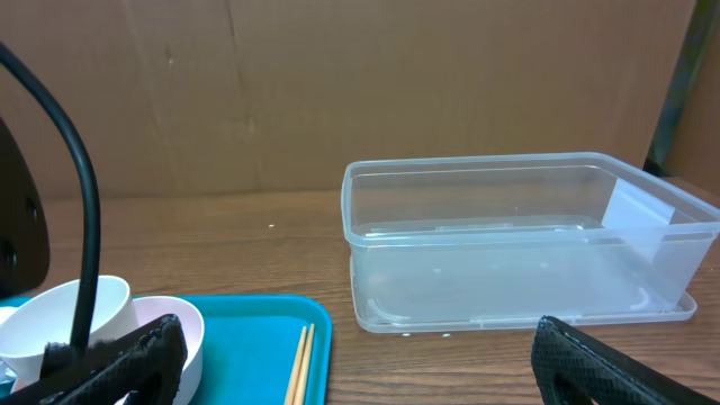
### How much do the fingers need to go left or right to get in line with the white cup at (38, 325) in cm?
21.4 centimetres to the left, approximately.

### What's the along-axis gap between the gripper tips and the white cup at (38, 325) in cm?
That'd be 11.3 centimetres.

